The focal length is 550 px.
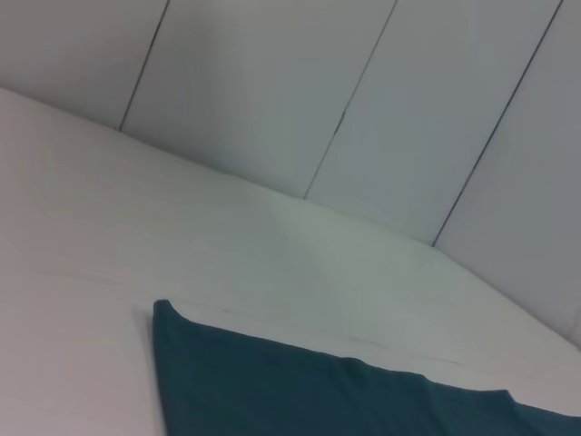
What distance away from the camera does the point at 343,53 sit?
109.5 cm

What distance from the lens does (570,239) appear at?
1.082 meters

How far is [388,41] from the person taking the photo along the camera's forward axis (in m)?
1.122

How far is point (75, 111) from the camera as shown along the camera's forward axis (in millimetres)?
961

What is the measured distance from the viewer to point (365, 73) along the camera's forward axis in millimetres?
1127

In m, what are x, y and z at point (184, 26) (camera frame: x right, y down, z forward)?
(-0.174, -0.342, 0.974)

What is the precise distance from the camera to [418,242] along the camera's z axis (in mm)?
1329

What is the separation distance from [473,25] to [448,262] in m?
0.513

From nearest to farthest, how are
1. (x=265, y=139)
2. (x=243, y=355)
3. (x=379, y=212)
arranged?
(x=243, y=355) → (x=265, y=139) → (x=379, y=212)

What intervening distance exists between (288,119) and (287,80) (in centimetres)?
7.5

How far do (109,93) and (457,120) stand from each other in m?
0.753

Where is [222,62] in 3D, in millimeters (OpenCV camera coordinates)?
(-113, -293, 1017)

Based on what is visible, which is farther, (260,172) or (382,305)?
(260,172)

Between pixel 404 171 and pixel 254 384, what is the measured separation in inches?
36.99

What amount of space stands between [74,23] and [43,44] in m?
0.062

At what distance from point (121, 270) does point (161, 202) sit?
253 mm

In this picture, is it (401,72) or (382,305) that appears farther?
(401,72)

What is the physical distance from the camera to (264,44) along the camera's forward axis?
1.033m

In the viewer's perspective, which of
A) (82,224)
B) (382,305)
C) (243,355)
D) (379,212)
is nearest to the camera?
(243,355)

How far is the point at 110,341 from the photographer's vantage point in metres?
0.371

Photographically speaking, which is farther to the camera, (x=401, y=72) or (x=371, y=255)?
(x=401, y=72)

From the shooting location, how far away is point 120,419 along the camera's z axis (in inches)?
12.05

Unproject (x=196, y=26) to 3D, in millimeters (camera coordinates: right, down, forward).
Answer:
(-155, -344, 981)
